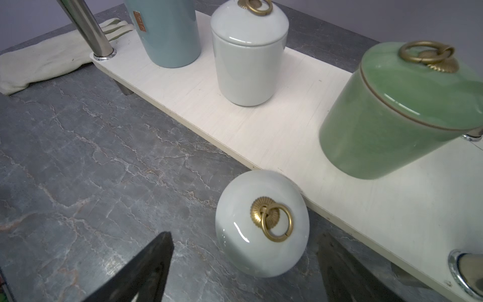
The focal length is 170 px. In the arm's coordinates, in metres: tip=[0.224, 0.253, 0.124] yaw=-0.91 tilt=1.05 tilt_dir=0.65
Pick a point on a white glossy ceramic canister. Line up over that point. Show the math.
White glossy ceramic canister: pixel (235, 251)
Going straight down, the gripper lands at: (242, 248)
Gap right in the image ≈ -0.005 m
Gap up in the image ≈ -0.001 m
Image right, in the arm's axes = (cos(yaw), sin(yaw)) = (cos(-0.91), sin(-0.91)) = (0.614, -0.790)
Image up, in the arm's axes = (-sin(yaw), cos(yaw)) = (0.790, 0.614)
Move = gap right × image right + gap up × image up = -0.005 × (0.614, -0.790) + (-0.001) × (0.790, 0.614) = (-0.004, 0.003) m
Goal = tip + move = (0.224, 0.253) + (-0.004, 0.003) = (0.220, 0.256) m
Distance to move = √((-0.004)² + 0.003²) = 0.005 m
Lined up before moving (within 0.02 m)? 0.005 < 0.02, so yes
